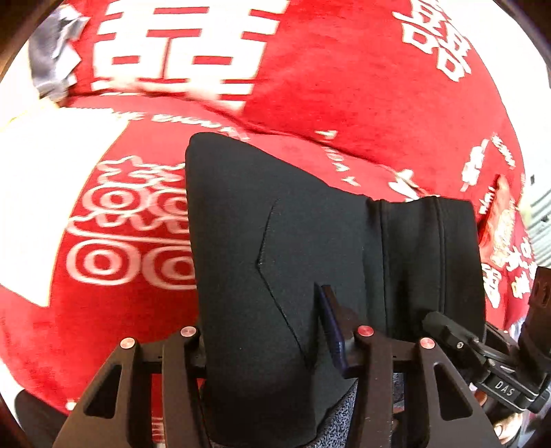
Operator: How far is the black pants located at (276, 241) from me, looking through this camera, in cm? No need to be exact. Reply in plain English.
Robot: By my estimate, the black pants located at (276, 241) are 11 cm from the camera.
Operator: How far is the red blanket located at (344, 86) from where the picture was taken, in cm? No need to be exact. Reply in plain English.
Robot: The depth at the red blanket located at (344, 86) is 32 cm.
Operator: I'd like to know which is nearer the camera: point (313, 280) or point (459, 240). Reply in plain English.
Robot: Of point (313, 280) and point (459, 240), the shallower in depth is point (313, 280).
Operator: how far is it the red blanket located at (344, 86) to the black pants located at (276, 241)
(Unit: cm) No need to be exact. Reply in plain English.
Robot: From the red blanket located at (344, 86) to the black pants located at (276, 241) it is 37 cm.
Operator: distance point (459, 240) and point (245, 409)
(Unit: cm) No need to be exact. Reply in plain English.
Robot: The segment joining point (459, 240) and point (245, 409) has a length of 21 cm.
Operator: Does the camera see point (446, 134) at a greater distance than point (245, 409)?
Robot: Yes
